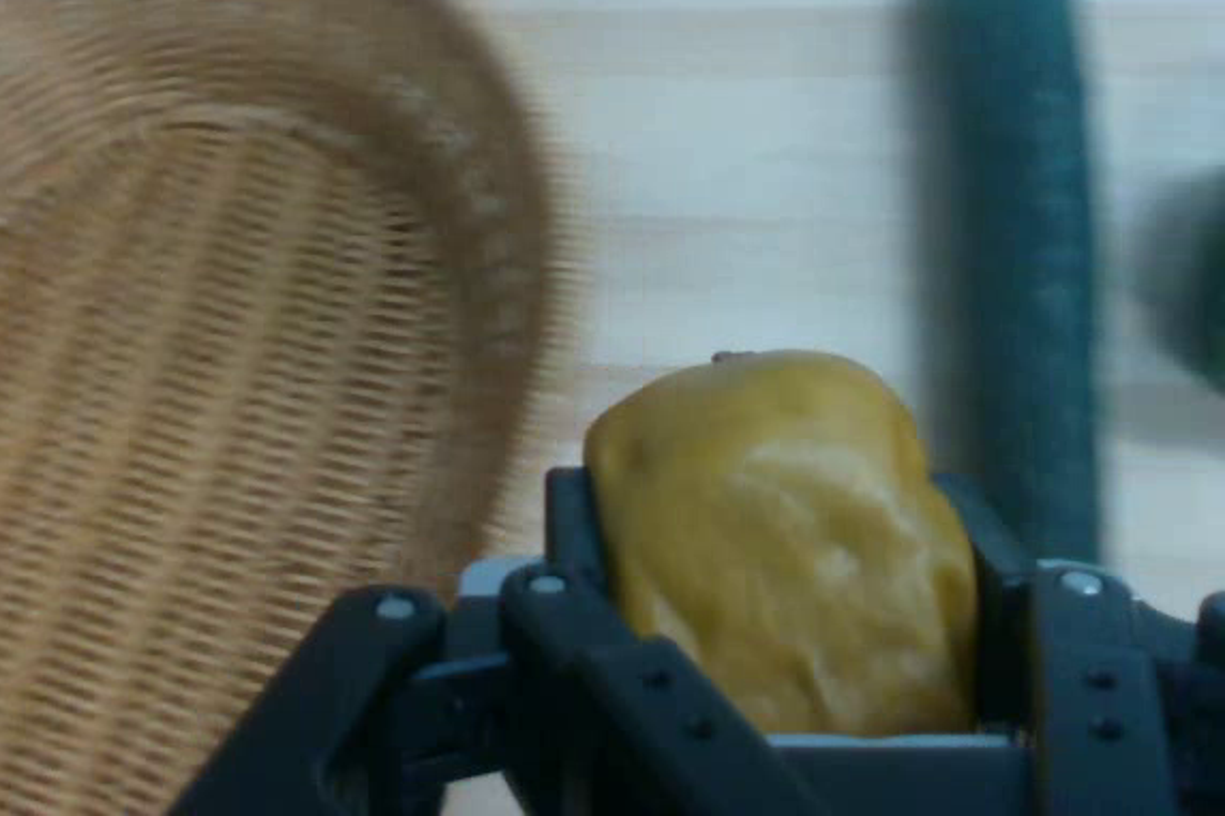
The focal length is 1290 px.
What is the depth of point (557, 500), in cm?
16.7
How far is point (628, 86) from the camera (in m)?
0.409
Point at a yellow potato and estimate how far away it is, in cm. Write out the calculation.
Location: (789, 536)
Endpoints: (610, 557), (969, 536)
Size in pixels = √((969 − 610)² + (557 − 536)²) = 360 px
Real size ≈ 4.2 cm
Distance = focal length × real size / size in pixels = 1290 × 4.2 / 360 = 15.1 cm
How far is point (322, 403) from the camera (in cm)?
39.5
